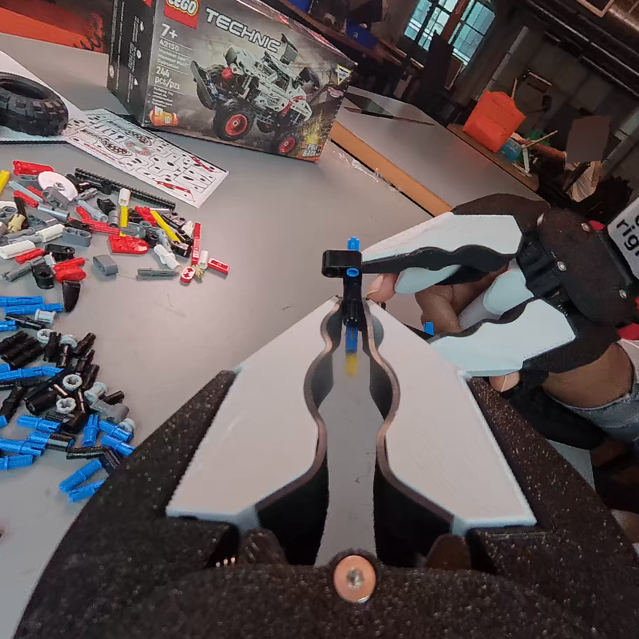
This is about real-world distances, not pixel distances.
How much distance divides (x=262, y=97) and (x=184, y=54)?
0.330ft

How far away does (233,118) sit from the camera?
47.1 cm

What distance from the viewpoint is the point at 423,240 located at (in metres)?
0.169

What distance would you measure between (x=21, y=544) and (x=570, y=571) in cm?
18.3

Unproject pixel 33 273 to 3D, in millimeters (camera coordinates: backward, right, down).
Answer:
(-233, -162, -25)

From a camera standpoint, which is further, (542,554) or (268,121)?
(268,121)

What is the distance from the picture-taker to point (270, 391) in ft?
0.299

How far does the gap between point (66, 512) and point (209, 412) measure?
121 millimetres

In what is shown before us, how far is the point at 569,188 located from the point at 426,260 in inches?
151.27

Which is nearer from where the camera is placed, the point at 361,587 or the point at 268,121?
the point at 361,587

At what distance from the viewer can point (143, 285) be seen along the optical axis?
0.876 feet

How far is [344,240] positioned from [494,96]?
266.5cm

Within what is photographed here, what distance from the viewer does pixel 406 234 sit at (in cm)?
17.3

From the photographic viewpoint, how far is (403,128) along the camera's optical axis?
1.040 meters

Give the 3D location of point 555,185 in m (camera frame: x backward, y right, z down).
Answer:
(-3.261, 2.198, -1.222)

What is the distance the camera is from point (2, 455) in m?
0.164

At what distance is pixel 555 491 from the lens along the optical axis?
62mm

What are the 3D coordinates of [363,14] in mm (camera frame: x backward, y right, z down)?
(-3096, 389, -2434)

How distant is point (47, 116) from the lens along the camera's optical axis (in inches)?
12.68

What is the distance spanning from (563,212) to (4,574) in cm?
30.2
